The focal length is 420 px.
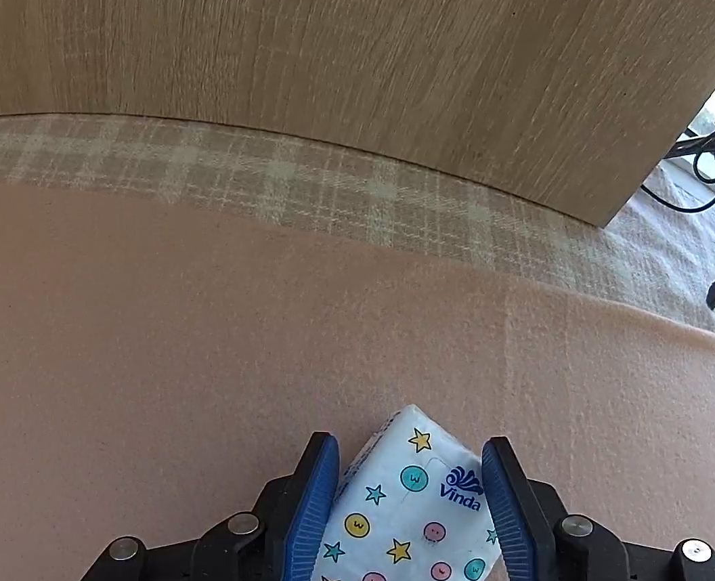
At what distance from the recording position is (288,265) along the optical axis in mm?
160

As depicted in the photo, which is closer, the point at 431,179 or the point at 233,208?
the point at 233,208

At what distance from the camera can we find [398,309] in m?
0.161

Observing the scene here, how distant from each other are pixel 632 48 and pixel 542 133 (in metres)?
0.063

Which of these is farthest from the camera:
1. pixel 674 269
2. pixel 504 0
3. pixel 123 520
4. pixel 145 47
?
pixel 674 269

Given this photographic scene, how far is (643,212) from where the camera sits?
0.772ft

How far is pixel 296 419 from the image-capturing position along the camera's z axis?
13.4 centimetres

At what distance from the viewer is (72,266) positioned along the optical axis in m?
0.141

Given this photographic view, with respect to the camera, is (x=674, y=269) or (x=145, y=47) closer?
(x=145, y=47)

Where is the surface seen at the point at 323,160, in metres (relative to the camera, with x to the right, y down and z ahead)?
(-0.017, -0.061, 0.189)

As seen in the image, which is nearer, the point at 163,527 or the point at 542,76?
the point at 163,527

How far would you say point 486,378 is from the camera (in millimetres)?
155

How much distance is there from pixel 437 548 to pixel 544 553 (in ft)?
0.130

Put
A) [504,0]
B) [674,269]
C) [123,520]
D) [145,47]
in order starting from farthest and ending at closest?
[674,269] → [145,47] → [504,0] → [123,520]

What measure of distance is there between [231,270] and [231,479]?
0.076 meters

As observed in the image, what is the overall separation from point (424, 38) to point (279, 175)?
86mm

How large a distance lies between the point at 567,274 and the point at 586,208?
4.6cm

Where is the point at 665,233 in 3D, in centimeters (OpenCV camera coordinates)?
(21.3, -4.7, 23.4)

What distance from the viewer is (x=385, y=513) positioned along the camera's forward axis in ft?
0.319

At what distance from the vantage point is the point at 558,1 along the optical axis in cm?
12.3

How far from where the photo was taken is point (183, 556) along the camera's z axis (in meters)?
0.067

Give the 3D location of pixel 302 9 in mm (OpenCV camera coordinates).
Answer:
(-26, -114, 140)

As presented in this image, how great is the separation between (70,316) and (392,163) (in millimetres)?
158
